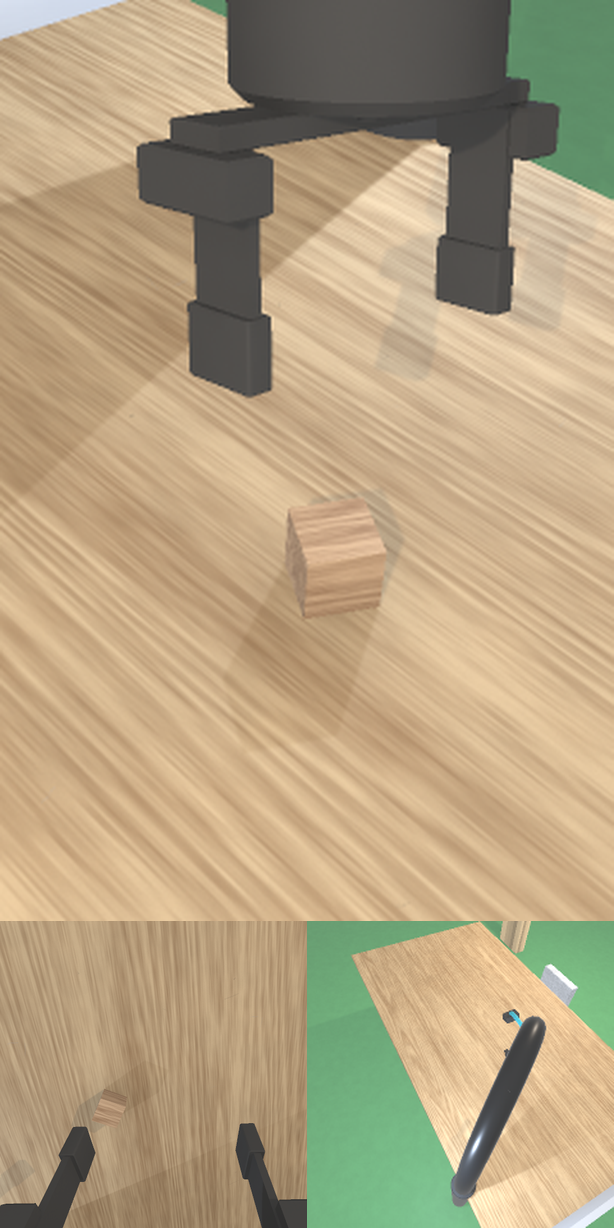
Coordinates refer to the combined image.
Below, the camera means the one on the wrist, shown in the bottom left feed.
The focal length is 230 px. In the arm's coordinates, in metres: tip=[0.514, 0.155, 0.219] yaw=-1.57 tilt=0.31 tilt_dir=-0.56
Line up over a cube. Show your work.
Cube: pixel (110, 1108)
Where the gripper would land: (149, 1061)
Offset right in the picture ≈ -0.051 m
Offset up in the picture ≈ -0.047 m
Picture right, in the arm's axes = (cos(yaw), sin(yaw)) = (cos(-1.57), sin(-1.57)) = (0.001, -1.000)
Picture up, in the arm's axes = (-sin(yaw), cos(yaw)) = (1.000, 0.001)
Move = offset right · picture right + offset up · picture up = -0.051 · (0.001, -1.000) + (-0.047) · (1.000, 0.001) = (-0.047, 0.051) m
New position = tip + move = (0.514, 0.155) + (-0.047, 0.051) = (0.467, 0.206) m
Distance to move = √((-0.047)² + 0.051²) = 0.069 m
Lined up to begin with (within 0.02 m)? 0.069 ≥ 0.02, so no
